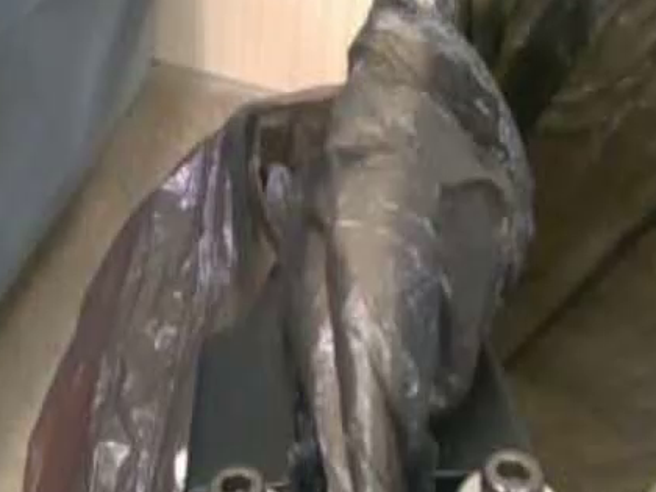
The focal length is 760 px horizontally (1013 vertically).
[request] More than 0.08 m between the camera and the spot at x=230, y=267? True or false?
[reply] True
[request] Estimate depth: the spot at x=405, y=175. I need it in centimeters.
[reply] The depth is 12.8 cm.
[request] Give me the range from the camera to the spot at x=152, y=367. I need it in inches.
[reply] The depth is 6.3 in.
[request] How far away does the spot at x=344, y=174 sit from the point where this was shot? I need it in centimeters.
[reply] Close to 12.9 cm.
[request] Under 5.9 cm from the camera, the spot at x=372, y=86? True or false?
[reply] False
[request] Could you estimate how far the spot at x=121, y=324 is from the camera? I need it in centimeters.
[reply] Its depth is about 16.8 cm.
